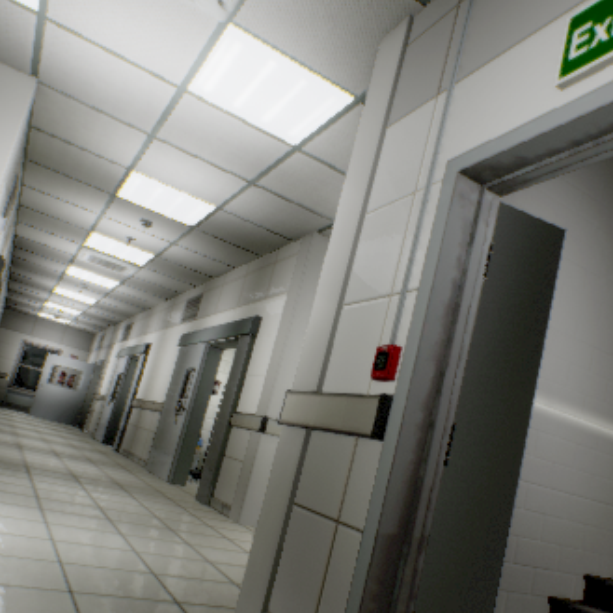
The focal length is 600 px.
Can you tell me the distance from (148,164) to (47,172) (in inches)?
67.2

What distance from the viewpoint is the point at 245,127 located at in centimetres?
506

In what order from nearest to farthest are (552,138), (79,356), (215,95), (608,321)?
1. (552,138)
2. (608,321)
3. (215,95)
4. (79,356)

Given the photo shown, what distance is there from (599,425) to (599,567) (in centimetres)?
96

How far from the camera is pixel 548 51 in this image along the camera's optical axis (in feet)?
7.40

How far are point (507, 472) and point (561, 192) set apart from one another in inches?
90.5

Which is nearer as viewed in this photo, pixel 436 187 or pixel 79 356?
pixel 436 187

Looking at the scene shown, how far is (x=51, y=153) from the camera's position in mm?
6697

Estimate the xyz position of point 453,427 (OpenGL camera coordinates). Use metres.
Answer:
(0.59, -0.49, -2.31)

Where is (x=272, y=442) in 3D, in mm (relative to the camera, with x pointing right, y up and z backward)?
(-347, -1492, -6330)

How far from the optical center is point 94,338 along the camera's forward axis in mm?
22136

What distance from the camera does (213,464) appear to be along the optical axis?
7083 mm

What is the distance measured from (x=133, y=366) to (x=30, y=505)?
1014 centimetres

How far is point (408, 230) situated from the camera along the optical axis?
270 cm

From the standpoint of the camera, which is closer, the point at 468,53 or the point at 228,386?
the point at 468,53

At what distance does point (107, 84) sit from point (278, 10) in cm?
195

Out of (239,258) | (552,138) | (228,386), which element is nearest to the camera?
(552,138)

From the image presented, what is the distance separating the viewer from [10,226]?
28.8ft

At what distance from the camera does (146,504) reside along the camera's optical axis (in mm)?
5917

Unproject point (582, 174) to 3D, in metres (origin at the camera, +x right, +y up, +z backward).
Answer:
(1.89, 0.88, -4.07)

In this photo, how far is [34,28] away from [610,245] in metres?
4.35

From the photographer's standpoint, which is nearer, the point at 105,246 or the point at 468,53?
the point at 468,53

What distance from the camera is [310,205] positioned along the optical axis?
20.3ft
